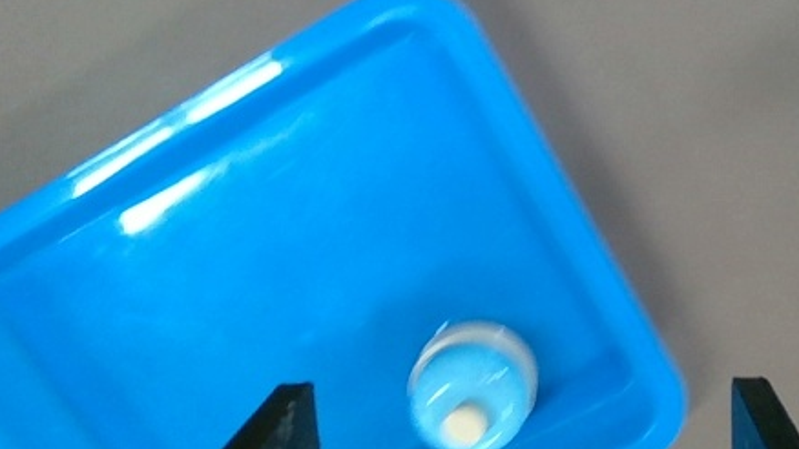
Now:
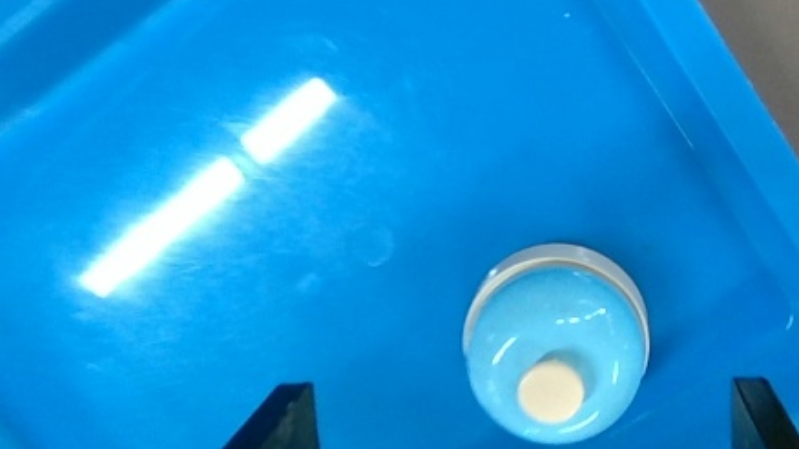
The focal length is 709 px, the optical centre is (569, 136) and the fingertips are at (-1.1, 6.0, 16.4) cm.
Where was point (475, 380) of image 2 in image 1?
[414, 414]
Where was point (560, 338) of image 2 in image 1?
[474, 390]
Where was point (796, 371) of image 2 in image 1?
[620, 423]
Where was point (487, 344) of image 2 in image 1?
[425, 390]
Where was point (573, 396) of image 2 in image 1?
[479, 429]
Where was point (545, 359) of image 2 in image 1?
[463, 403]
